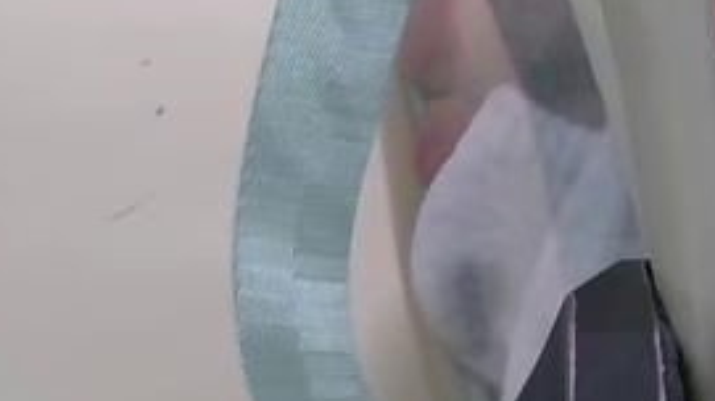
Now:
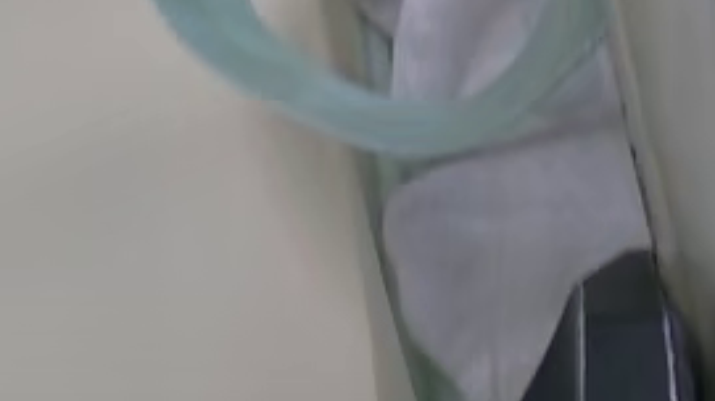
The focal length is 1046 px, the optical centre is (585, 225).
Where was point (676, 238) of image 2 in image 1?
moved
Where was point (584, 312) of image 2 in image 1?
on the gripper
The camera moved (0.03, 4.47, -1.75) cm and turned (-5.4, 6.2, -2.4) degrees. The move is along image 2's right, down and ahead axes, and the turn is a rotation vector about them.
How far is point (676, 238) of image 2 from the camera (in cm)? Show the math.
In image 1: it moved, so can't triangulate
Depth by eye ≈ 8.5 cm
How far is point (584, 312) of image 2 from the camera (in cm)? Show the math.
In image 1: it moves with the camera, so can't triangulate
Depth by eye ≈ 7.8 cm
